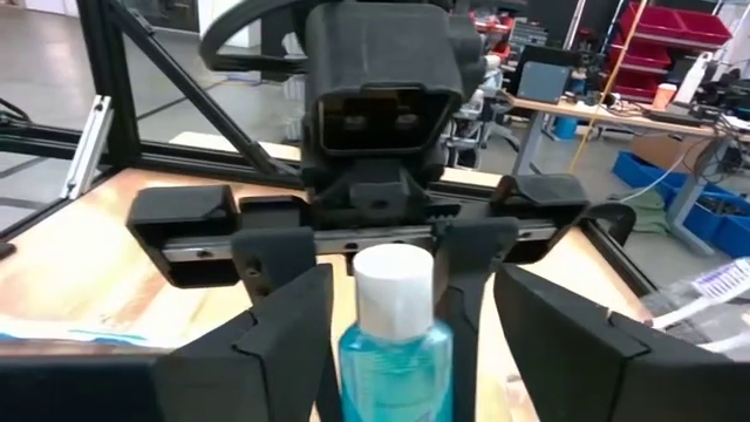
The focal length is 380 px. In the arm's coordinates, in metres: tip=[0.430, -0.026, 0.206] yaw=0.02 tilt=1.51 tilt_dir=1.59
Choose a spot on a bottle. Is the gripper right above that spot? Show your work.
Bottle: pixel (393, 341)
Spot straight below the gripper: (413, 277)
Offset right in the picture ≈ -0.005 m
Offset up in the picture ≈ -0.015 m
Picture right, in the arm's axes = (cos(yaw), sin(yaw)) = (cos(0.02), sin(0.02)) = (1.000, 0.020)
Picture up, in the arm's axes = (-sin(yaw), cos(yaw)) = (-0.020, 1.000)
Move = offset right * picture right + offset up * picture up = -0.005 * (1.000, 0.020) + (-0.015) * (-0.020, 1.000) = (-0.005, -0.015) m
Target = tip + move = (0.430, -0.026) + (-0.005, -0.015) = (0.425, -0.041) m
Distance to move = sqrt((-0.005)^2 + (-0.015)^2) = 0.016 m
Lined up (within 0.02 m)? 0.016 < 0.02, so yes
